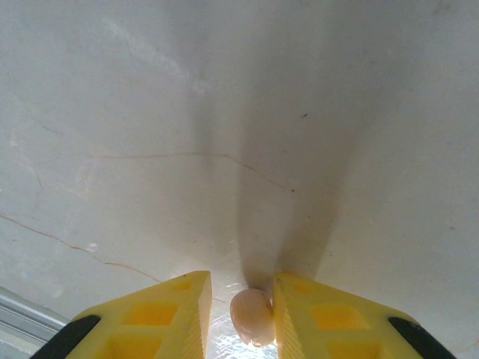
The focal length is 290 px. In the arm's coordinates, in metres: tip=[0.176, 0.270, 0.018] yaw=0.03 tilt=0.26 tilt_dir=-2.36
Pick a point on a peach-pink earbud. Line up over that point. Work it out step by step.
Peach-pink earbud: at (251, 318)
Going straight down, the gripper lands at: (244, 275)
Offset right in the image: about 0.004 m
Offset up in the image: about -0.007 m
Image right, in the arm's axes = (cos(yaw), sin(yaw)) = (cos(0.03), sin(0.03)) = (1.000, 0.030)
Image up, in the arm's axes = (-sin(yaw), cos(yaw)) = (-0.030, 1.000)
Move = offset right * image right + offset up * image up = 0.004 * (1.000, 0.030) + (-0.007) * (-0.030, 1.000) = (0.004, -0.007) m
Goal = tip + move = (0.176, 0.270) + (0.004, -0.007) = (0.180, 0.263) m
Length of the move = sqrt(0.004^2 + (-0.007)^2) = 0.008 m
Lined up to begin with (within 0.02 m)? 0.008 < 0.02, so yes
